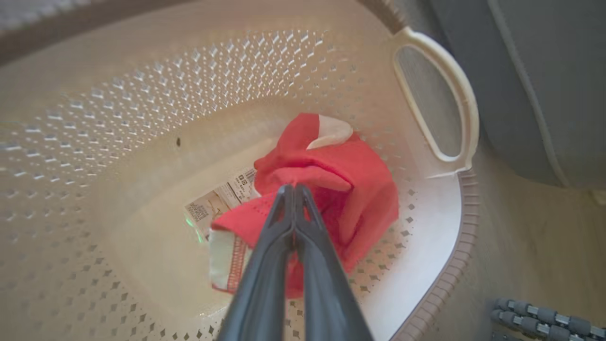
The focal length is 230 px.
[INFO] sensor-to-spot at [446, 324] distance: 37.5 cm
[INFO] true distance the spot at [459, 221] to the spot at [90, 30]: 25.7 cm
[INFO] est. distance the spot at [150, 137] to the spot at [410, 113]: 22.7 cm
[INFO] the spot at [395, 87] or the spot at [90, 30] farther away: the spot at [395, 87]
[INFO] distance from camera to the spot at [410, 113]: 19.5 cm
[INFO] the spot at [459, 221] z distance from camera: 18.2 cm
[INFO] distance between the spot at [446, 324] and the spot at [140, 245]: 46.9 cm
